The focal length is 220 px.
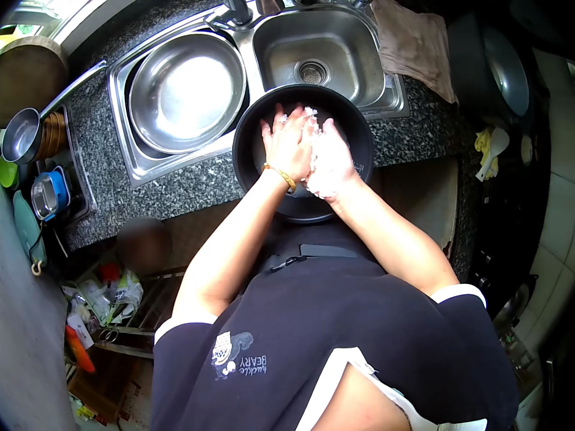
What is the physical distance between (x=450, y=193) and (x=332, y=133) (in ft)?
1.78

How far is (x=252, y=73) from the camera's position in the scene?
0.40 m

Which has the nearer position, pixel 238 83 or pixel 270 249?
pixel 270 249

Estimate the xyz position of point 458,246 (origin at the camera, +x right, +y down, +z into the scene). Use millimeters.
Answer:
(558, 93, 558)

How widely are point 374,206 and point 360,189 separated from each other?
0.100 feet

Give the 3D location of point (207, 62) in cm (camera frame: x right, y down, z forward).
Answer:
(-21.2, -42.0, 46.7)

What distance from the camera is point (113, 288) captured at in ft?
3.30

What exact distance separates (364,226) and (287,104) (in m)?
0.24

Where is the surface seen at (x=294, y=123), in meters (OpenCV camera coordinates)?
(0.012, -0.143, 0.325)

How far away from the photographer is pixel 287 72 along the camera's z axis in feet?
1.78

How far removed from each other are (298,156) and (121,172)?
0.48 m

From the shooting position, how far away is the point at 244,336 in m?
0.16

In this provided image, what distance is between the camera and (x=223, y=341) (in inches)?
6.61

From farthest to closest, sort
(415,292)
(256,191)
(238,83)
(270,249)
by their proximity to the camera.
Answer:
(238,83), (270,249), (256,191), (415,292)

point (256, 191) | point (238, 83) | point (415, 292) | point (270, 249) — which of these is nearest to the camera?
point (415, 292)

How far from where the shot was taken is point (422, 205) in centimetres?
79.9

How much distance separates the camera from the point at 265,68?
0.50 m

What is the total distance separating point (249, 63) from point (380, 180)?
103.6 centimetres

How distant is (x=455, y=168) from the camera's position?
0.52 metres

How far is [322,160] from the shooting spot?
30.9 centimetres

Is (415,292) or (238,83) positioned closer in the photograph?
(415,292)

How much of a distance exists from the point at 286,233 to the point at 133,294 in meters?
1.09
